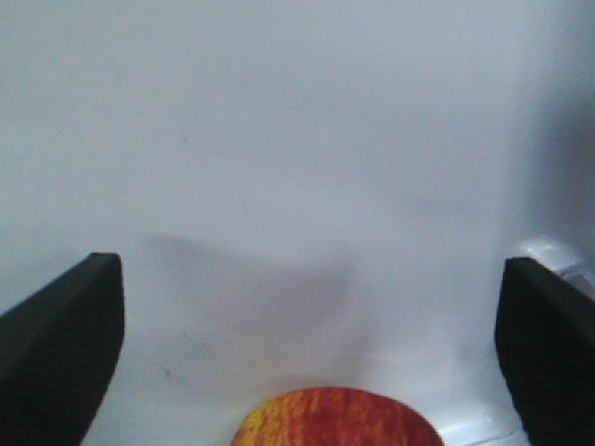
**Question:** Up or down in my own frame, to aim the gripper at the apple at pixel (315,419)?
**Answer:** down

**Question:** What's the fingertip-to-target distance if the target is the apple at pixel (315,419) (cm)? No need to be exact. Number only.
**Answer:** 8

